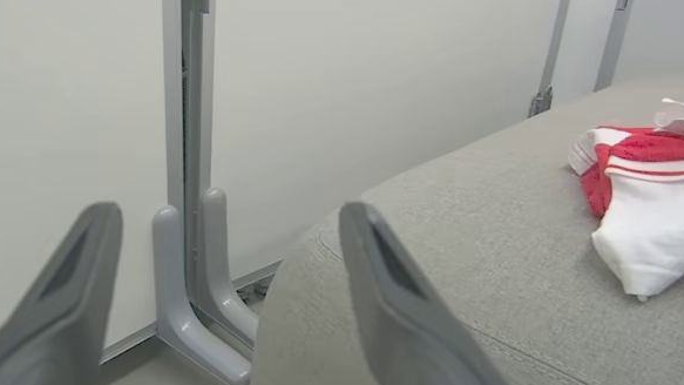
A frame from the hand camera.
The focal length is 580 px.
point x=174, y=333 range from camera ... 73.3 centimetres.
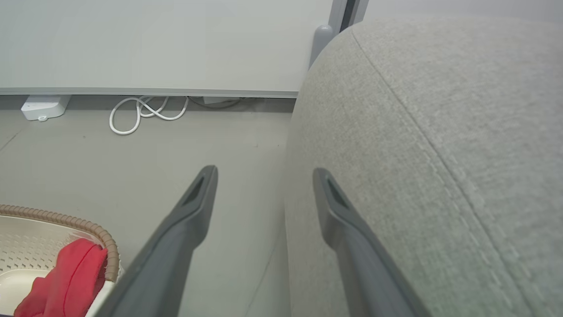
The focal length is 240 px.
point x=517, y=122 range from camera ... 10.8 centimetres.
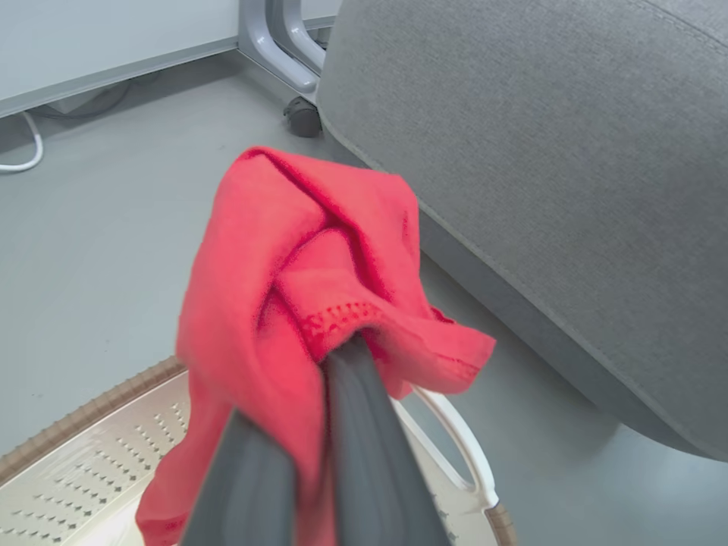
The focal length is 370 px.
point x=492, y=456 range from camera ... 39.6 centimetres.
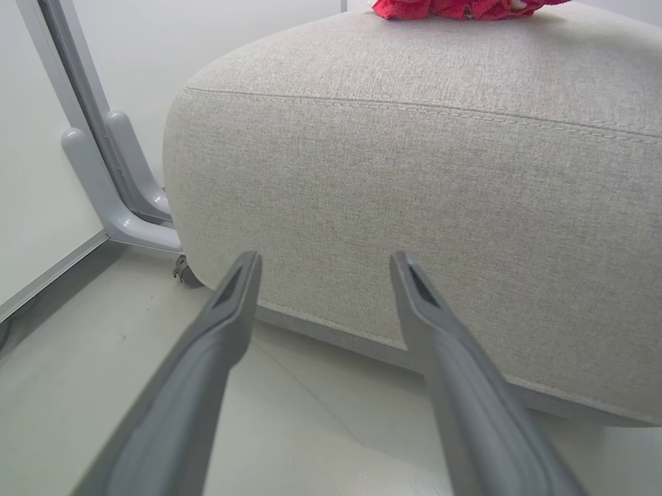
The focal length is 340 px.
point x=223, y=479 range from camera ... 35.5 centimetres.
